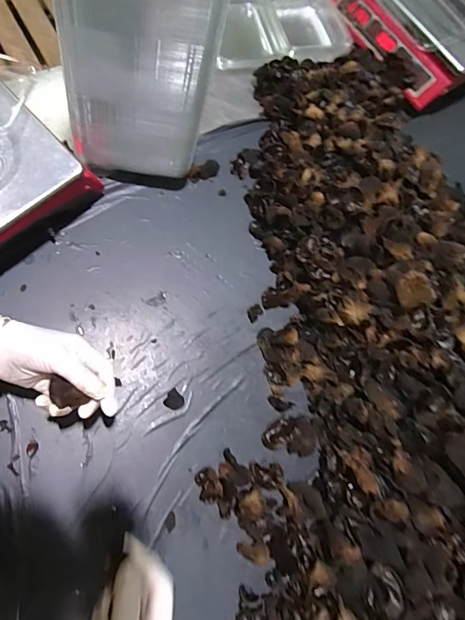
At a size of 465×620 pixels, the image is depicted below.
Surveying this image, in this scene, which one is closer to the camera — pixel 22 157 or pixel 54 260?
pixel 22 157

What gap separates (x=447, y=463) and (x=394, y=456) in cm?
5.1

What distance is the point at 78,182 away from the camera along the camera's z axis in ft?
1.549

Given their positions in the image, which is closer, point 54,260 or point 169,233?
point 54,260

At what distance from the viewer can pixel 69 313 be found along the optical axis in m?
0.523

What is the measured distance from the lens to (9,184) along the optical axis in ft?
1.415

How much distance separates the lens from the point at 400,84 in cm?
71.8

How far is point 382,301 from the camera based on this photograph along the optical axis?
53.9 centimetres

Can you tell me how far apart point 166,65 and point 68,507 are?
505 millimetres

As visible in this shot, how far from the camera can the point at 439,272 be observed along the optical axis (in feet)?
1.907

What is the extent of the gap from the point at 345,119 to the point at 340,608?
608 millimetres

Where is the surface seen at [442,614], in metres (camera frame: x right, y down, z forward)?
(0.189, 0.276, 0.473)

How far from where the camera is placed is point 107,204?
567 mm

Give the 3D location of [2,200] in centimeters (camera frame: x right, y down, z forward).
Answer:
(-27.5, -13.4, 42.4)

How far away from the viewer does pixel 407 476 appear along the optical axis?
20.32 inches

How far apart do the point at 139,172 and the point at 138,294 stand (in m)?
0.183

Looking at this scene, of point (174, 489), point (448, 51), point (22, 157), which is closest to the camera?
point (22, 157)

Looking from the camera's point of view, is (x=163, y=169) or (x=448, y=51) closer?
(x=163, y=169)

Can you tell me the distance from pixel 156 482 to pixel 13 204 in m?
0.371

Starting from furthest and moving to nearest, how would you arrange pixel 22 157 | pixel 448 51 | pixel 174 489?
1. pixel 448 51
2. pixel 174 489
3. pixel 22 157

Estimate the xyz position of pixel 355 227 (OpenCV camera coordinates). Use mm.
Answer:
(165, -128, 584)

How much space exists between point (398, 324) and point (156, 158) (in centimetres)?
38.4

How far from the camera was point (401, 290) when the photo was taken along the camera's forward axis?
52.9cm
